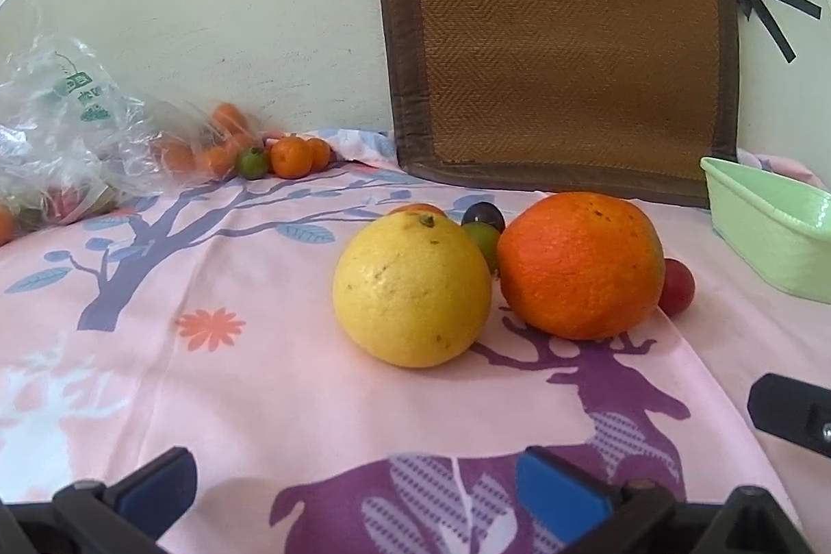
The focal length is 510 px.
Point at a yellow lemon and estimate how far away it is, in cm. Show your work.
Location: (413, 281)
Opposite edges: (362, 230), (463, 352)
Span in pixels = sqrt((463 - 362)^2 + (352 - 230)^2) = 158 px
Actual span ≈ 6.1 cm
Distance = focal length * actual span / span in pixels = 510 * 6.1 / 158 = 19.7 cm
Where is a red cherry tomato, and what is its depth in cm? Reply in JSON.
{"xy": [679, 287], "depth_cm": 22.4}
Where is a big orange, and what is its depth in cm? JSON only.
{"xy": [580, 259], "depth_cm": 18.3}
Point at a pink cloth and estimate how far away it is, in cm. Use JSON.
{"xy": [94, 346], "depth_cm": 21.7}
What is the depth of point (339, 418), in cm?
18.2
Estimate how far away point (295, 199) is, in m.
0.38
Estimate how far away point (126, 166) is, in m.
0.37
